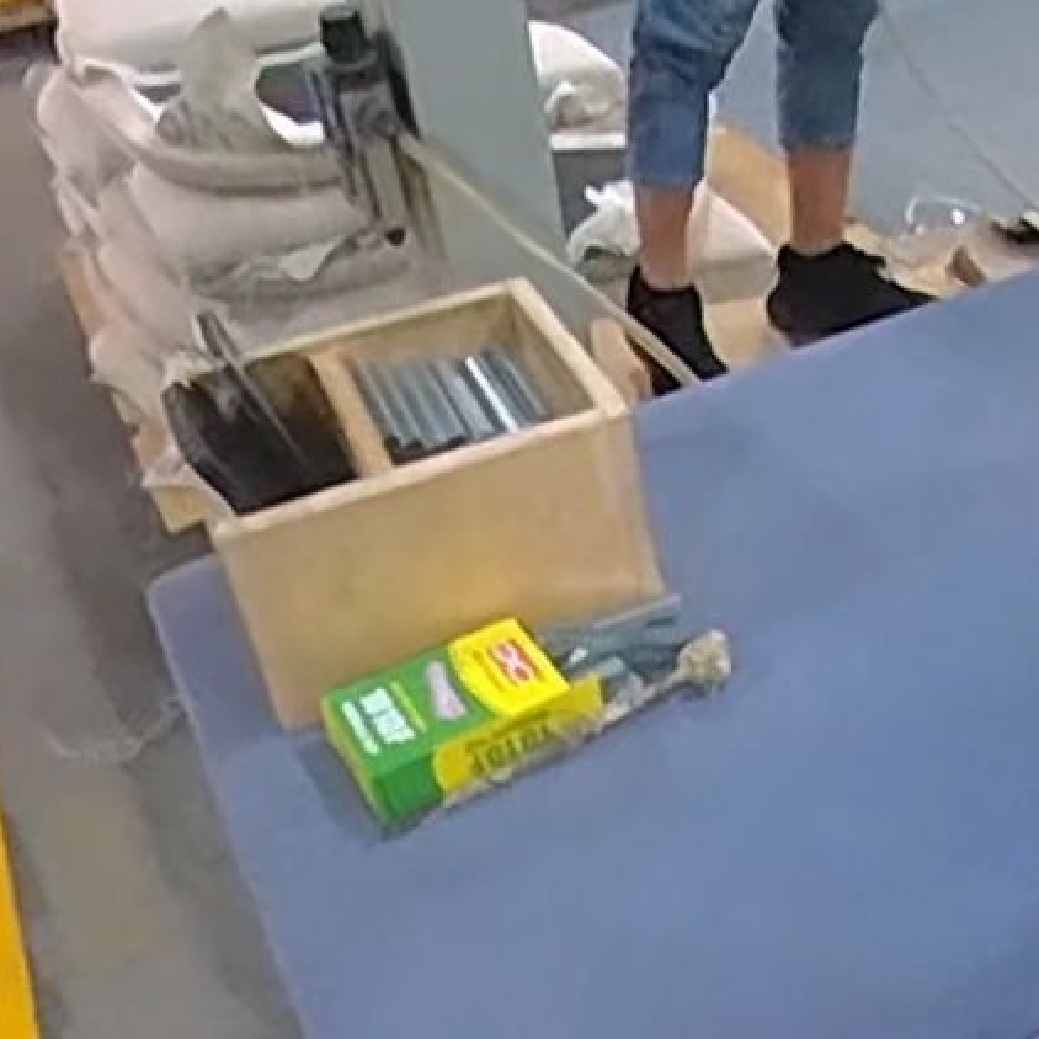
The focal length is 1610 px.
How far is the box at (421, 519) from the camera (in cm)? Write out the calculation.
Edges: (216, 555), (630, 405)
Physical size ≈ 25.0 cm
Size in pixels = √((630 - 216)² + (555 - 405)²) = 440 px
Distance = focal length · physical size / size in pixels = 1610 · 25.0 / 440 = 91.5 cm
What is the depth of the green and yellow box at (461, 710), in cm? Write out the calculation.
Edges: (365, 801), (595, 675)
Physical size ≈ 13.5 cm
Size in pixels = √((595 - 365)² + (801 - 675)²) = 262 px
Distance = focal length · physical size / size in pixels = 1610 · 13.5 / 262 = 83.0 cm
